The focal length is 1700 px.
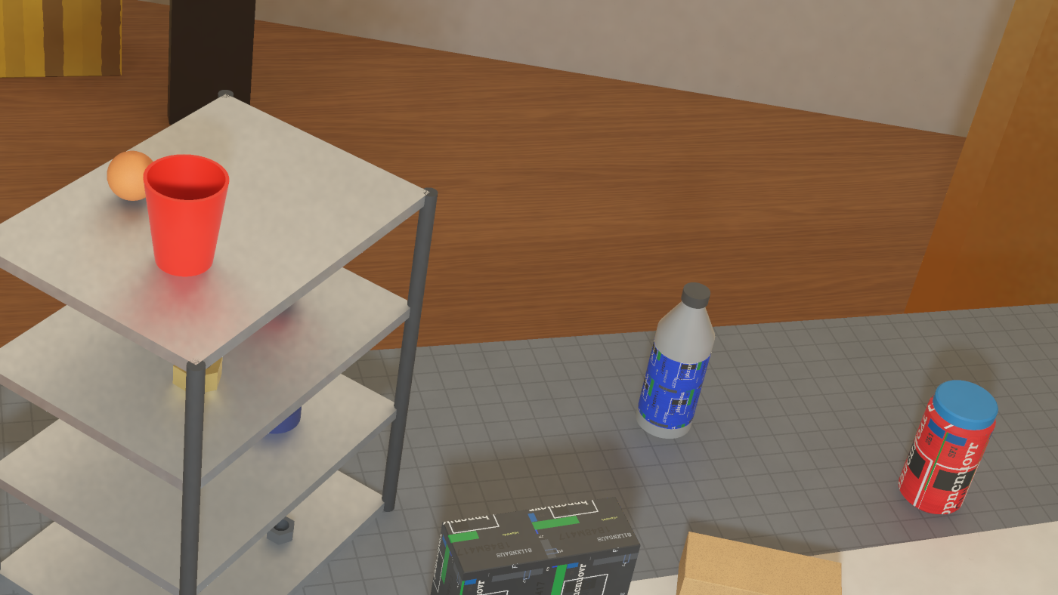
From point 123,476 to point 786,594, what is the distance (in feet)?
2.15

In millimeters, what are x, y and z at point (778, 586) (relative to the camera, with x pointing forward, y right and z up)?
(1705, 249, -289)

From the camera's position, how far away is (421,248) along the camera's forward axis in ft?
5.16

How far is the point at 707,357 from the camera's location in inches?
74.03

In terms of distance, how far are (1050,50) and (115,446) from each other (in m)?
1.86

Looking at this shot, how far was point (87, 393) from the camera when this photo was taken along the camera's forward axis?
1458 millimetres

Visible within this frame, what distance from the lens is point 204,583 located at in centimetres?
148.7

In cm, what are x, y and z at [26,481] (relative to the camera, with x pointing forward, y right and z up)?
(154.5, -45.5, -16.7)

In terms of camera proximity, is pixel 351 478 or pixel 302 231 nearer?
pixel 302 231

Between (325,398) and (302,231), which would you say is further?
(325,398)

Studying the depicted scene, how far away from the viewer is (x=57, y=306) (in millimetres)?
3211

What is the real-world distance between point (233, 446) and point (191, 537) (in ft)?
0.27

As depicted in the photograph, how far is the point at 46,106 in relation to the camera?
3735mm

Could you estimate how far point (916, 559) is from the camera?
6.030 feet

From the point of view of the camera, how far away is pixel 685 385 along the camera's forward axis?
1889 millimetres

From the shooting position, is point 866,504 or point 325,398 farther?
point 866,504

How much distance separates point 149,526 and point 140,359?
15.2cm
